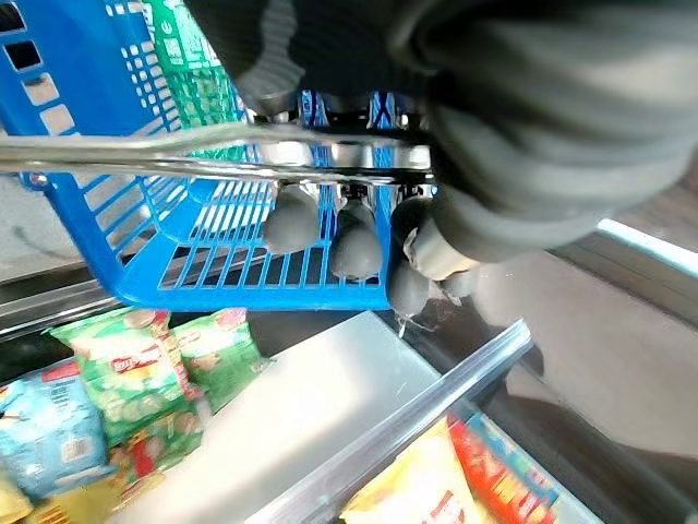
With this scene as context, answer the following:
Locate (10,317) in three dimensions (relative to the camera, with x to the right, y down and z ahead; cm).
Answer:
(-51.2, 5.2, 49.7)

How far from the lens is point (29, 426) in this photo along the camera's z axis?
1.572 ft

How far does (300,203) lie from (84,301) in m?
0.608

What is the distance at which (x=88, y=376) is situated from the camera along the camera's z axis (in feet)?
1.723

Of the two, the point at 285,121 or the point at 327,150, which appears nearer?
the point at 285,121

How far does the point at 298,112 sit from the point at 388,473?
0.433 m

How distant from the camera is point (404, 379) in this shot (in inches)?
34.20

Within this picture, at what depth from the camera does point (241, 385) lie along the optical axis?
0.728 m

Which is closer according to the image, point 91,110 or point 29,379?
point 91,110

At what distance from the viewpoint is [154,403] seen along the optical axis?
56.8cm

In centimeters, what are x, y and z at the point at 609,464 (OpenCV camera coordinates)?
(58.5, 42.3, 78.6)

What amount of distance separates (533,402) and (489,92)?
1045 millimetres

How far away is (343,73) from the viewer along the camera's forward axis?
7.3 cm

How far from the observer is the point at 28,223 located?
575 mm

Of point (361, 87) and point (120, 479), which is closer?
point (361, 87)

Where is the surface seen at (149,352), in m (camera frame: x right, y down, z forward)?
(-0.346, 0.117, 0.568)

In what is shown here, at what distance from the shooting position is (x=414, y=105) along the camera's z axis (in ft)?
0.305

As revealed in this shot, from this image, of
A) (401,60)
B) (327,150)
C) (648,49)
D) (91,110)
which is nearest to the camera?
(648,49)

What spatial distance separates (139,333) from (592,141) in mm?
664

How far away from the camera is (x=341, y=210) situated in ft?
0.426

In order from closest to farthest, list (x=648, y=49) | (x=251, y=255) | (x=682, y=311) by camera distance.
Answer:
(x=648, y=49) < (x=251, y=255) < (x=682, y=311)

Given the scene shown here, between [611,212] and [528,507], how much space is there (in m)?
0.586

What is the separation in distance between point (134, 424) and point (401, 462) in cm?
43.5
